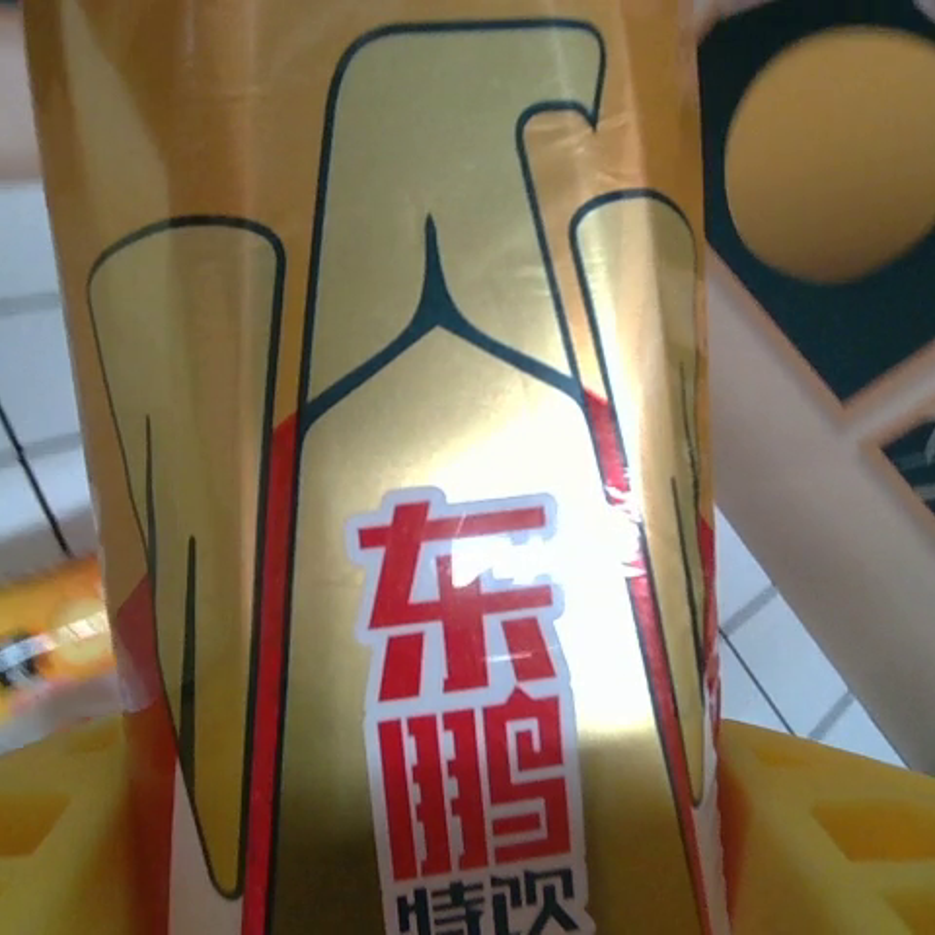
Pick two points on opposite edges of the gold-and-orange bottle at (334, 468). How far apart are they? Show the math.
Actual size ~ 5.7 cm
Edges: (92, 477), (706, 455)
Apparent size = sqrt((706 - 92)**2 + (477 - 455)**2) = 614 px
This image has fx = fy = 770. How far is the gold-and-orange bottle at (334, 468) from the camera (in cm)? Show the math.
Depth = focal length * actual size / apparent size = 770 * 5.7 / 614 = 7.1 cm
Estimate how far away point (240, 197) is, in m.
0.065
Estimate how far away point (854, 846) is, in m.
0.068
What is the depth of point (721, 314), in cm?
68.4
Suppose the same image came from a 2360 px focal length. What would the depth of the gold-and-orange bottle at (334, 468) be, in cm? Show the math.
Depth = focal length * actual size / apparent size = 2360 * 5.7 / 614 = 21.9 cm
